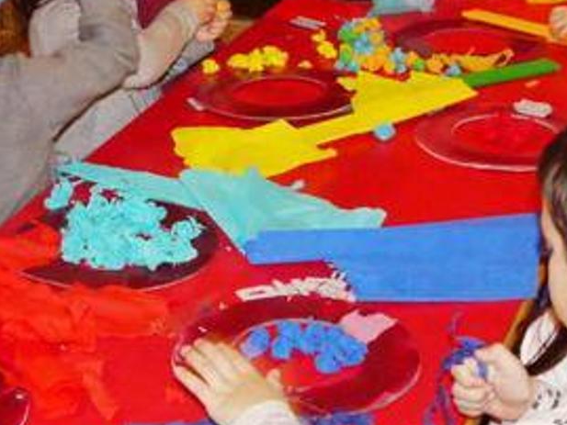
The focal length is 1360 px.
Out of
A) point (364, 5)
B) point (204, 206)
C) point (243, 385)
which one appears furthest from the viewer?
point (364, 5)

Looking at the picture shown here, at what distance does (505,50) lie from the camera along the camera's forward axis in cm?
267

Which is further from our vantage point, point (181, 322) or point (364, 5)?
point (364, 5)

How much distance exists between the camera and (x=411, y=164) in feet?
7.09

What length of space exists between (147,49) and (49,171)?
387 mm

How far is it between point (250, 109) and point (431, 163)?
0.36m

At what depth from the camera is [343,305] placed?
1738 millimetres

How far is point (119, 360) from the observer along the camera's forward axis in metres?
1.63

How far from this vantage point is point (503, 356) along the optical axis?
1564 millimetres

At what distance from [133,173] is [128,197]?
0.45 ft

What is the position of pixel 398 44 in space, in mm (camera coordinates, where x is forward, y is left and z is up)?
(2689, -228, 333)

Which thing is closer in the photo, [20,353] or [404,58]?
[20,353]

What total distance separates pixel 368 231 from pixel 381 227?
0.18 feet

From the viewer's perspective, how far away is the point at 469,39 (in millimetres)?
2760

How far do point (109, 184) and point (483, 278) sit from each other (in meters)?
0.61

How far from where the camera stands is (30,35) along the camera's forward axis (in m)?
2.64

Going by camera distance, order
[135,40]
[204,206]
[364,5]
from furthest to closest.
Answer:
[364,5] > [135,40] > [204,206]

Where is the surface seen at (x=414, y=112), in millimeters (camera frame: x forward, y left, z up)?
(2346, -227, 173)

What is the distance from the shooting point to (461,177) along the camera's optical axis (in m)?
2.12

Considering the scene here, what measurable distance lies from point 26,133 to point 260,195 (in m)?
0.46

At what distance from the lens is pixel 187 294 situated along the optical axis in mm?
1783

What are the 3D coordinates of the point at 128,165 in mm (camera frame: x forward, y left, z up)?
(2178, 250, 75)

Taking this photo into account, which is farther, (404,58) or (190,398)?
(404,58)
